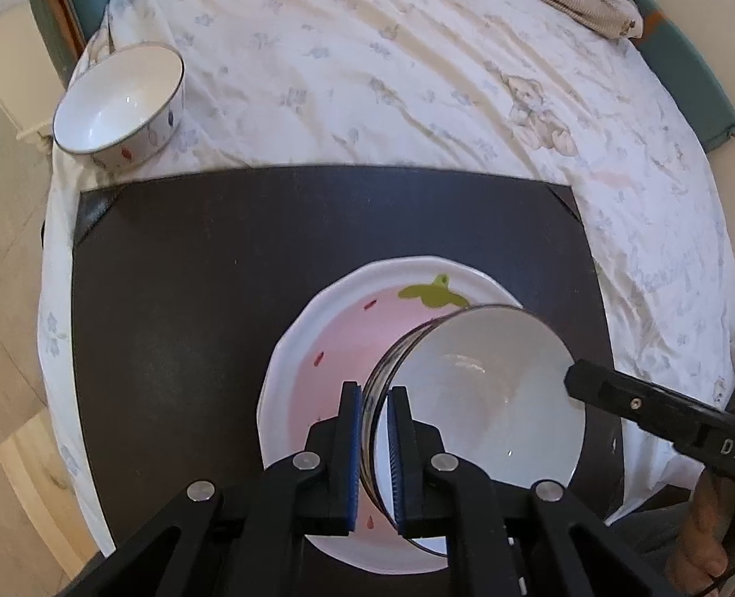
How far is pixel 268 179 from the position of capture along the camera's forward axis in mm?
235

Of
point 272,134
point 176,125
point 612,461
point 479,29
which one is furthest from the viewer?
point 479,29

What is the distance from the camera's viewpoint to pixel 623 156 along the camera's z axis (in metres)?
0.38

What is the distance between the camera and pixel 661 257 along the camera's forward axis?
1.147 ft

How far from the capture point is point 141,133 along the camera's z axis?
0.560 ft

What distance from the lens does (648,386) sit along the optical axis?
0.11 meters

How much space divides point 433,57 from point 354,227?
251 millimetres

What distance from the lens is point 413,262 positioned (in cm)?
20.3

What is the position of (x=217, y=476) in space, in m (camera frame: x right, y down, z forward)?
(-0.097, 0.114, 0.183)

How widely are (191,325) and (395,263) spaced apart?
135 mm

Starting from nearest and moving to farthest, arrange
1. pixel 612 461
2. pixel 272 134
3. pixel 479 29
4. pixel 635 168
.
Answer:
pixel 272 134 → pixel 612 461 → pixel 479 29 → pixel 635 168

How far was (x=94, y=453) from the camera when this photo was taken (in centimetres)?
15.8

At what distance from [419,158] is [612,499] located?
42.2 centimetres

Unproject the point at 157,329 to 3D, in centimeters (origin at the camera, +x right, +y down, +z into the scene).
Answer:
(-13.7, 1.9, 19.2)

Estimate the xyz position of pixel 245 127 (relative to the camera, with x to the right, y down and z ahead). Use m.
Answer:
(-0.098, -0.138, 0.238)

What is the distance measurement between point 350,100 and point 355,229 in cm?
13.3

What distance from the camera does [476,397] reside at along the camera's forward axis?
156mm

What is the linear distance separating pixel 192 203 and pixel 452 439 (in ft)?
0.73

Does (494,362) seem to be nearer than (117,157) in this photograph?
Yes

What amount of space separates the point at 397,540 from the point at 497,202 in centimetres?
28.7

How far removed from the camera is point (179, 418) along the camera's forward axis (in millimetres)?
184

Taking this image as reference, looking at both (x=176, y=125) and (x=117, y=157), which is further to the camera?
(x=176, y=125)

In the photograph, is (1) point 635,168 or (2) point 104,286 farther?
(1) point 635,168
